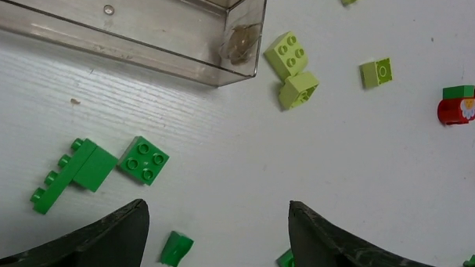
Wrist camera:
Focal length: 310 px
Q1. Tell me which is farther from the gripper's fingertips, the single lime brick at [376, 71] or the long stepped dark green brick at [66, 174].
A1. the single lime brick

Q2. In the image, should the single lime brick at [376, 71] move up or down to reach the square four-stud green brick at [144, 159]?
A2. down

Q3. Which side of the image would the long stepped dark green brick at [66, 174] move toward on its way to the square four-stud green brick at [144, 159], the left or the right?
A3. right

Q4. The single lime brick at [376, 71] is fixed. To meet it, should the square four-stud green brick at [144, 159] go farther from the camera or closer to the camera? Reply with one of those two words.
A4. farther

